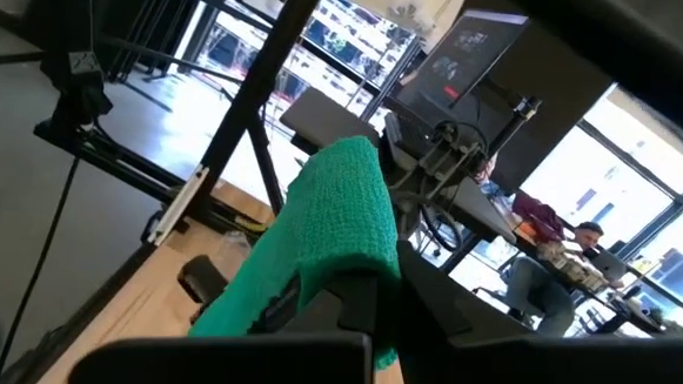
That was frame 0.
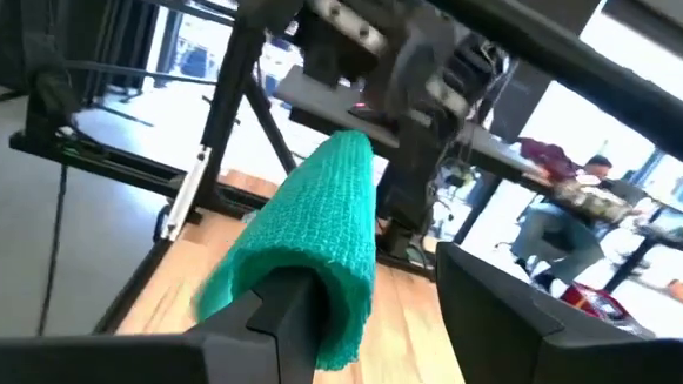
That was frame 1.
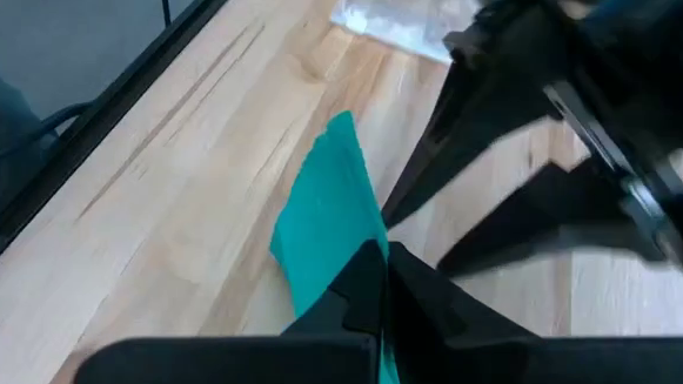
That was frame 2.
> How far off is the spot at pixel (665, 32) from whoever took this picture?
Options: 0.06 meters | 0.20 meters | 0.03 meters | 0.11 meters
0.11 meters
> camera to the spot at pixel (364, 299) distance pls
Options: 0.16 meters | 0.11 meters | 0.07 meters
0.07 meters
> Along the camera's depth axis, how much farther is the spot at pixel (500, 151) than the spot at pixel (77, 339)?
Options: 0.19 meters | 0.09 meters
0.09 meters
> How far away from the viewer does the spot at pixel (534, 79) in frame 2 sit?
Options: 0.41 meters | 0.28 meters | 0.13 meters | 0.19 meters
0.13 meters
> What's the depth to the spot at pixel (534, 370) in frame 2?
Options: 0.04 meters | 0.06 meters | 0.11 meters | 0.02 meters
0.04 meters
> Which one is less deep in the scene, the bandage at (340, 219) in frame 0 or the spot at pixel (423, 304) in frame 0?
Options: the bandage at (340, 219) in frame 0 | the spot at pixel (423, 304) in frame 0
the spot at pixel (423, 304) in frame 0
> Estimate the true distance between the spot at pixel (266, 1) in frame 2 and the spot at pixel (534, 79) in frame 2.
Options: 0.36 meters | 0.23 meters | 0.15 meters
0.23 meters
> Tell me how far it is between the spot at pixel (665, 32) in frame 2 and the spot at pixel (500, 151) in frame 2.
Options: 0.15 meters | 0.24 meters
0.15 meters
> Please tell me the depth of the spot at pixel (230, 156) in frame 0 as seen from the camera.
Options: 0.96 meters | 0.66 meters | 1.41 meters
0.66 meters
